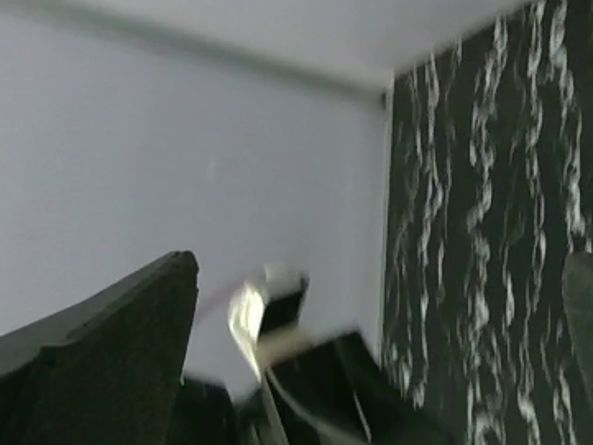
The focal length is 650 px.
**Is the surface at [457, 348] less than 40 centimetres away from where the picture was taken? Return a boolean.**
false

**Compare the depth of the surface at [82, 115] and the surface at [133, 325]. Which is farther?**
the surface at [82, 115]

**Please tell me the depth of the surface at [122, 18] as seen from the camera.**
approximately 94.0 centimetres

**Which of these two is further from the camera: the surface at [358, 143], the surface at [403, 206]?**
the surface at [358, 143]

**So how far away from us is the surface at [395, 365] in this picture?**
approximately 98.4 centimetres

